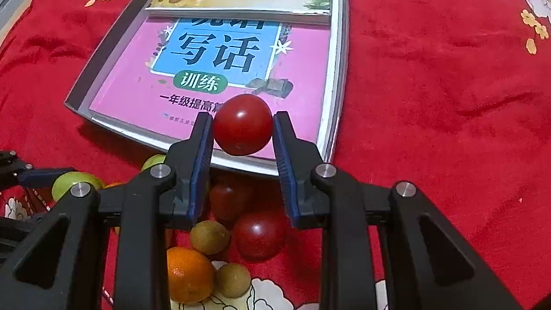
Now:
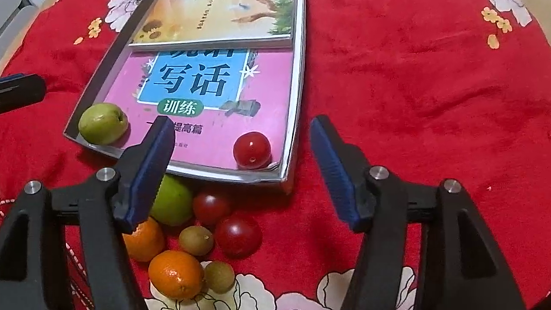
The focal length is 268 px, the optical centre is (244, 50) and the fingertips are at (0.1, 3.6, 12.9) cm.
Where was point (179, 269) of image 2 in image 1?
[187, 269]
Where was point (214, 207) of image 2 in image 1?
[234, 201]
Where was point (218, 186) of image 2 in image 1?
[240, 178]
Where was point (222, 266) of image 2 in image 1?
[238, 269]
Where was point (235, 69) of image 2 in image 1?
[265, 43]
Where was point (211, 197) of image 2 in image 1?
[230, 190]
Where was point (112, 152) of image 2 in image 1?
[118, 126]
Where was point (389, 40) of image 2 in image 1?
[430, 28]
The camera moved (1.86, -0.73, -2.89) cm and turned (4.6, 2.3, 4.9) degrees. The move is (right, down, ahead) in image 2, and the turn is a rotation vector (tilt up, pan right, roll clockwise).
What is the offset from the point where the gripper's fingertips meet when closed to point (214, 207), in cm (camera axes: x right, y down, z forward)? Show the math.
Same point in image 1: (234, 201)
Lens distortion: too large to triangulate
Depth ≈ 17.3 cm
Right of the camera ≈ -2.2 cm
Down from the camera ≈ 11.6 cm
Offset = (right, down, depth) - fingertips = (-2.2, 11.6, 17.3) - (0.1, 3.6, 12.9) = (-2.3, 8.0, 4.4) cm
Between the fingers? no
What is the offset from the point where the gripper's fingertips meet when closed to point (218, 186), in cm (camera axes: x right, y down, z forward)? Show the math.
Same point in image 1: (240, 178)
Lens distortion: too large to triangulate
Depth ≈ 18.4 cm
Right of the camera ≈ -2.0 cm
Down from the camera ≈ 10.3 cm
Offset = (right, down, depth) - fingertips = (-2.0, 10.3, 18.4) - (0.1, 3.6, 12.9) = (-2.1, 6.7, 5.5) cm
Between the fingers? no
